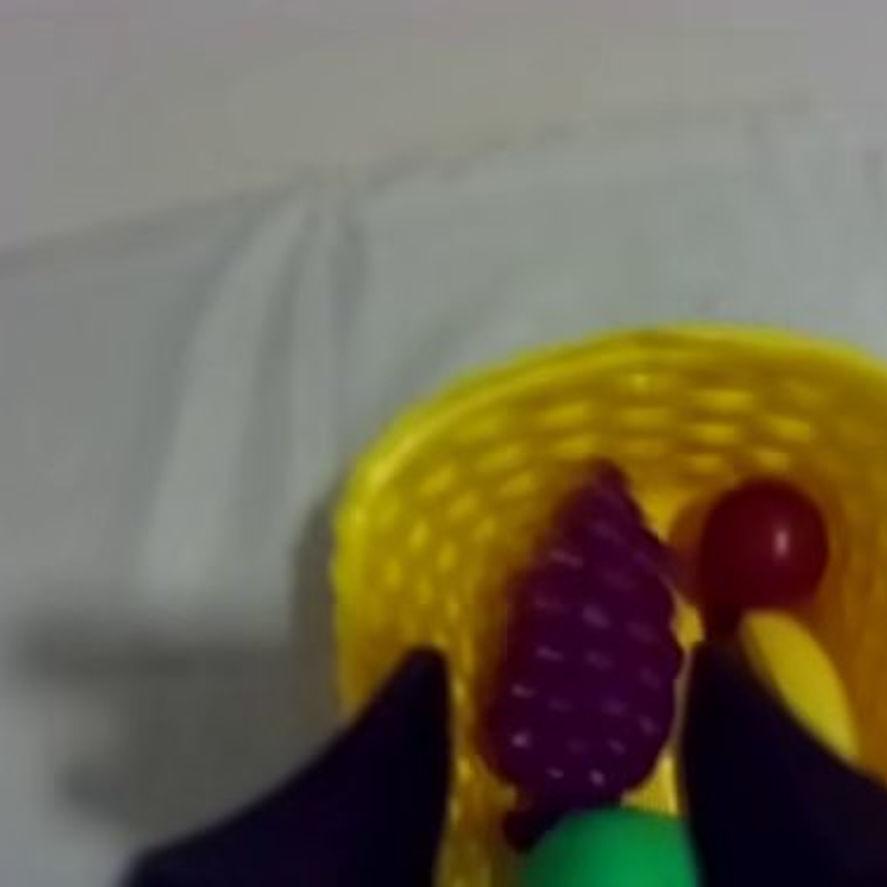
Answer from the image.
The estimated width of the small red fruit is 50mm.
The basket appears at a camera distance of 269mm.
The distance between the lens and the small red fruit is 310mm.
